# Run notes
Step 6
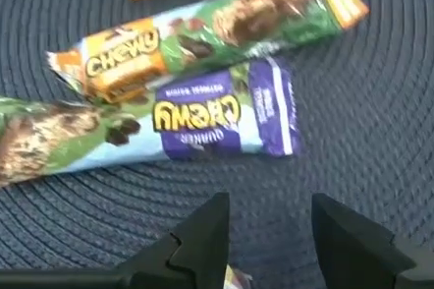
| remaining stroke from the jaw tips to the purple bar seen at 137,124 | 27 mm |
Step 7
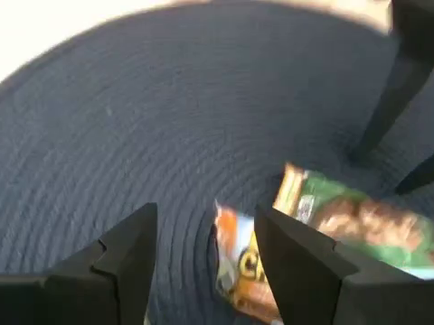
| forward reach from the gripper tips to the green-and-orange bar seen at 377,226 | 18 mm |
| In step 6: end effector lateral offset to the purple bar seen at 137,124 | 51 mm to the left |
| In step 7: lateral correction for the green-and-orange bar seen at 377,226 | right |
